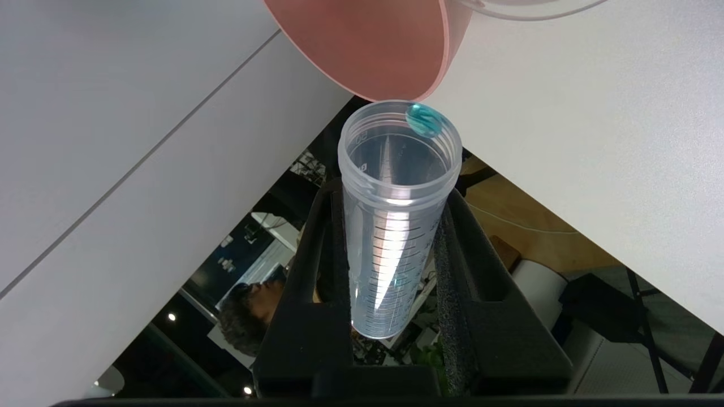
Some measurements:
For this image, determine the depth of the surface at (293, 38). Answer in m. Maybe 0.259 m.
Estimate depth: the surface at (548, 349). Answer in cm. Its depth is about 6.7 cm.
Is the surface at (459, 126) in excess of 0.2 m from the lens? yep
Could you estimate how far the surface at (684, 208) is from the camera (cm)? I'd say 25.1 cm.
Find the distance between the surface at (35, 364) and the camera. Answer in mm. That's 440 mm.
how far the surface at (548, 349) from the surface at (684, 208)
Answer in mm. roughly 267 mm
